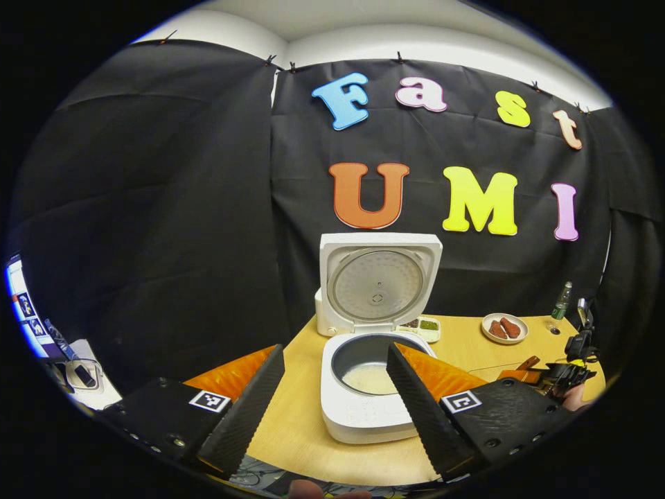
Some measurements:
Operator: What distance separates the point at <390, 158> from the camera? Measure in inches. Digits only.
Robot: 30.1
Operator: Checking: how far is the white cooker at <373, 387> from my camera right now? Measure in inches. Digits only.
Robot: 14.4
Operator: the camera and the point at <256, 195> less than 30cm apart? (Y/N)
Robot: N
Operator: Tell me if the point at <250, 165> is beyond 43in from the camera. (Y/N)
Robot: N
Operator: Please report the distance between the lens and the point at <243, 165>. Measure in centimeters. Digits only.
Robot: 71.1
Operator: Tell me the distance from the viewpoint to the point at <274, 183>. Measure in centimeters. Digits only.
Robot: 84.2
